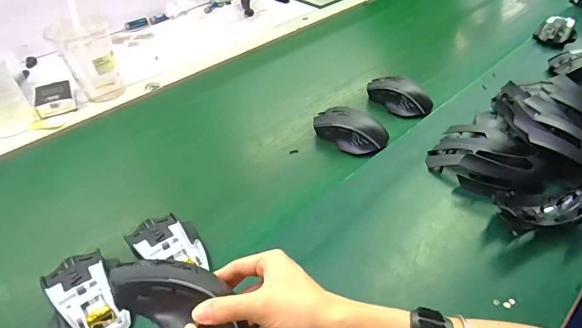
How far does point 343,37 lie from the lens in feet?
2.99

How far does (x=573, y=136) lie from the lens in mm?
492

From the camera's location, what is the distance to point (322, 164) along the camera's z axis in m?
0.65

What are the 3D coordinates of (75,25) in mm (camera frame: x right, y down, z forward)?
(-328, -215, 686)

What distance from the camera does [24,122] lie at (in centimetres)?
69.5

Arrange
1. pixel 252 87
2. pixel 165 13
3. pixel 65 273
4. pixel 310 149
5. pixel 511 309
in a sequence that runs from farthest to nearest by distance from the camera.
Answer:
pixel 165 13
pixel 252 87
pixel 310 149
pixel 65 273
pixel 511 309

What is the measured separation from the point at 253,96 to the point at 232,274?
17.47 inches

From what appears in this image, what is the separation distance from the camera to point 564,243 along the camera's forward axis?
0.44 metres

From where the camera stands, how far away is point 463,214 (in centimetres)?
49.8

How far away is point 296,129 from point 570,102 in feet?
1.33

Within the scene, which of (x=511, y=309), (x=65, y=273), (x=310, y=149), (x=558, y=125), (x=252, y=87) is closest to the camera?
(x=511, y=309)

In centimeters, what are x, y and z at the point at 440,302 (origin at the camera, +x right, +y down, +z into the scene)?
(15.8, 14.6, 42.0)

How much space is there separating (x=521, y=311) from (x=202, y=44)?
77.2 cm

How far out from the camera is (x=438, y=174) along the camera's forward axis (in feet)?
1.83

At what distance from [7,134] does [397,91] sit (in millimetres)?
604

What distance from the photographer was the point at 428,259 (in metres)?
0.46

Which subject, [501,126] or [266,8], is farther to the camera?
[266,8]

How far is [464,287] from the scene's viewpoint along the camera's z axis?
42.4cm

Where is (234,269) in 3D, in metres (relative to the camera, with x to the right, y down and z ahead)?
(-0.050, 0.098, 0.398)

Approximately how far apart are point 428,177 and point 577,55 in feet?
1.41

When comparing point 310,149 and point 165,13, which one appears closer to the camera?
point 310,149

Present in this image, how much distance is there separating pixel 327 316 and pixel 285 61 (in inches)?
22.88

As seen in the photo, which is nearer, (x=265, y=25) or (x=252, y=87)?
(x=252, y=87)
